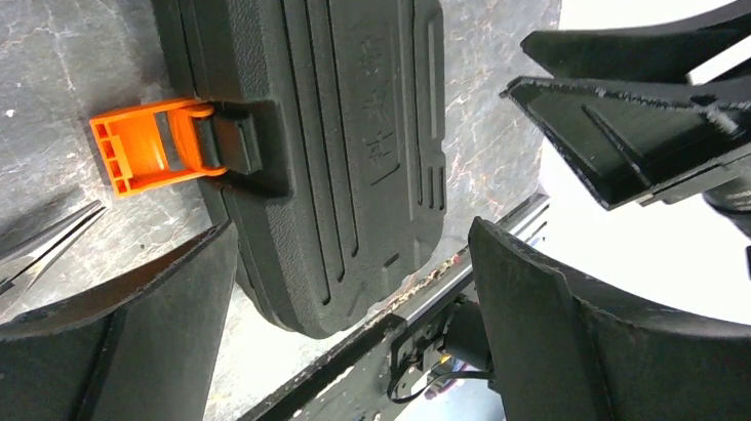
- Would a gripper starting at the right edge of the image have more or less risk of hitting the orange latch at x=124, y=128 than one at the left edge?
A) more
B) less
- B)
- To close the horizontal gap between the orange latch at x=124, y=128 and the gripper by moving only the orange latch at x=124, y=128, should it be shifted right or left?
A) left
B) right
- B)
